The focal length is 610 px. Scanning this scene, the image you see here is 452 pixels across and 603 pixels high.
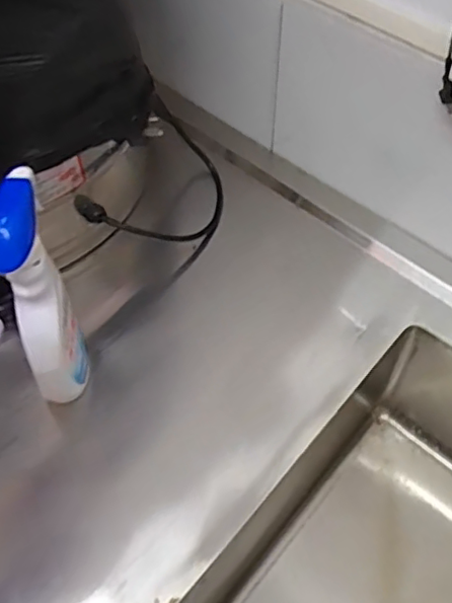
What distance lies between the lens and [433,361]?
2.708ft

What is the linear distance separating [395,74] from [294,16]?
0.440 feet

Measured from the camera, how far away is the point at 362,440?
2.838 feet

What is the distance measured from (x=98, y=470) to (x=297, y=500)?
0.33 metres

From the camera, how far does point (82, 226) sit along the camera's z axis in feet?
2.40

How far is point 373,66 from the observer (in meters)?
0.66

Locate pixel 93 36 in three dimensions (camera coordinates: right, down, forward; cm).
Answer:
(-12.4, -24.8, 55.5)

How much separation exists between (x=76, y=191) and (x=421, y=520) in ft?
2.00

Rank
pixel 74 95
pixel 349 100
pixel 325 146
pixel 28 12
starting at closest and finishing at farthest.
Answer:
pixel 28 12, pixel 74 95, pixel 349 100, pixel 325 146

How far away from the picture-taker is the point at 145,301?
96.9 centimetres

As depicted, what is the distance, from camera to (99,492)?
3.154 ft

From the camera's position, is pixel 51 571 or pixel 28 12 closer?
pixel 28 12

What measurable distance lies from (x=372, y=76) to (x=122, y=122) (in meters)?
0.29

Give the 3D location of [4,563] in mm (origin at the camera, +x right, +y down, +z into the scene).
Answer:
(-297, 350, 907)

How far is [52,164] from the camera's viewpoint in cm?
64.3

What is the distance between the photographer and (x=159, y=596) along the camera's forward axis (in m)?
0.56

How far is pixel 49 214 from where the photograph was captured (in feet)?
2.26

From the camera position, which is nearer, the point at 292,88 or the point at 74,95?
the point at 74,95

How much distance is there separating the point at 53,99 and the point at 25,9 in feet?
0.38

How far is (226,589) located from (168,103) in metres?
0.64

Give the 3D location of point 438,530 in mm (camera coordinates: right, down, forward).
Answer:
(279, 296, 815)

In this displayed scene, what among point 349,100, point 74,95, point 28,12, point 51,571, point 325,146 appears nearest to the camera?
point 28,12
